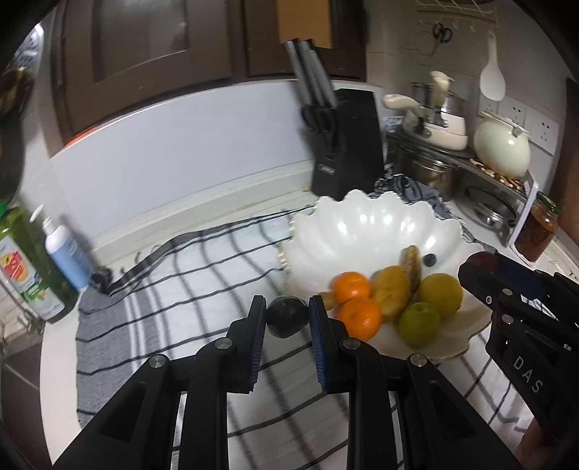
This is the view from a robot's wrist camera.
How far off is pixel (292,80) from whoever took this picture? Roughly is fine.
36 cm from the camera.

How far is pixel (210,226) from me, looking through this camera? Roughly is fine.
Around 41 cm.

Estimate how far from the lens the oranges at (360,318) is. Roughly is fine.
I'd say 20 cm.

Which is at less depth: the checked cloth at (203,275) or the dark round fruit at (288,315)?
The dark round fruit sits closer.

